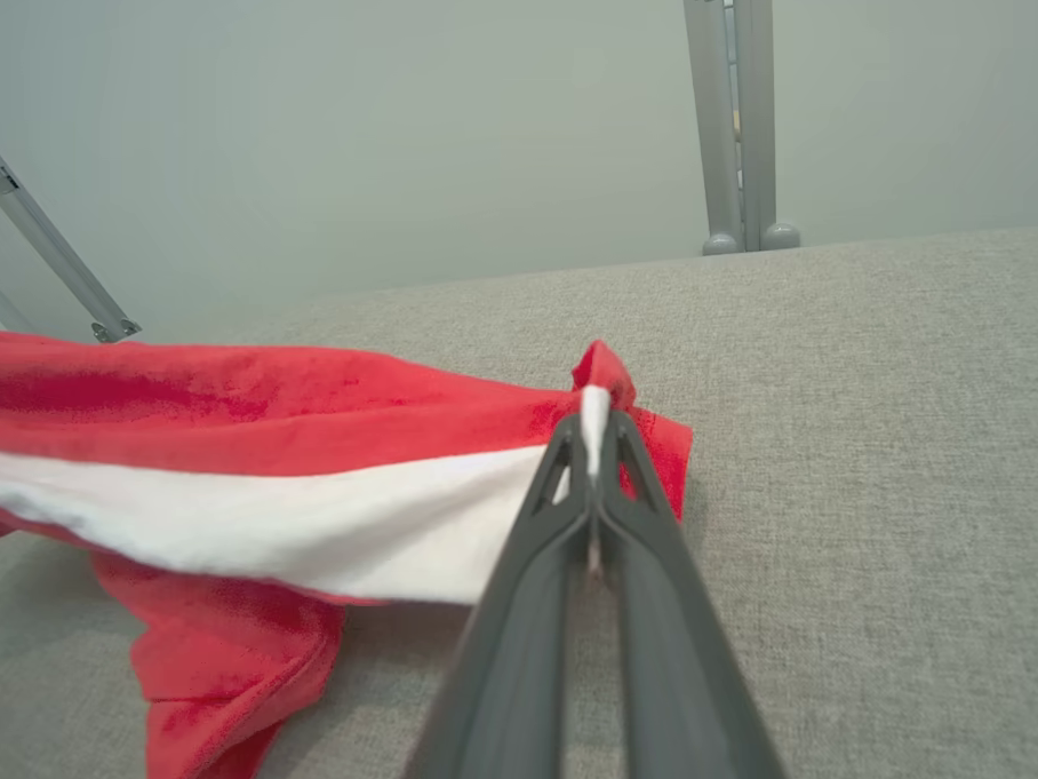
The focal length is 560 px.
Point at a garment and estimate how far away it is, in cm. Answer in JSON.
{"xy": [281, 482], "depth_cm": 14.6}
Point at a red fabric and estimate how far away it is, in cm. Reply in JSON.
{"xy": [236, 411], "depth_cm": 16.5}
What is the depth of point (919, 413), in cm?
20.0
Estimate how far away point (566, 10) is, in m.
0.535
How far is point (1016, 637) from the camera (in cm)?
13.7
